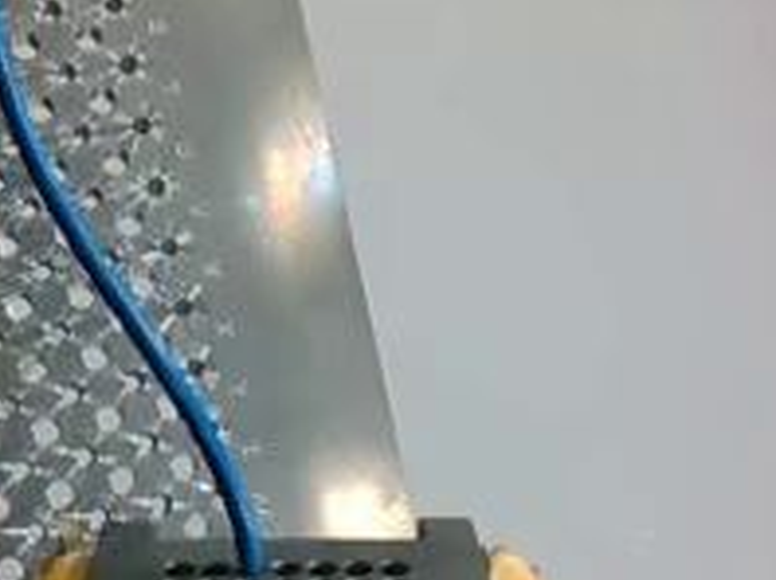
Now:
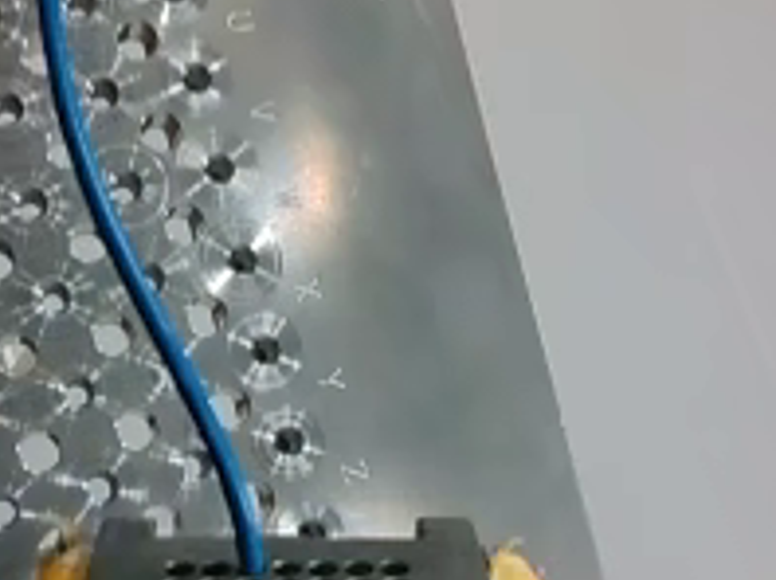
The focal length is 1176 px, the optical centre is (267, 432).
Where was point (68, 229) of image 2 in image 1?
[68, 287]
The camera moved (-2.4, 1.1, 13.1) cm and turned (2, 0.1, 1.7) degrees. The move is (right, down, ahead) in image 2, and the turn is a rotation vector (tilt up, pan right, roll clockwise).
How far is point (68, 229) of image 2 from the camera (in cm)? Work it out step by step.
Match in image 1: (68, 287)
Lens distortion: small
Corrected for the turn = (68, 287) rotated by (-2, -0.1, -1.7) degrees = (63, 334)
Disparity in y = 334 - 229 = 105 px
Pixels from centre = 334 - 432 = -98 px
Depth = (focal length · move down - pixels from centre · move ahead) / disparity = (1176 · 1.1 - (-98) · 13.1) / 105 = (1293.6 - (-1283.8)) / 105 = 2577.4 / 105 = 24.5 cm
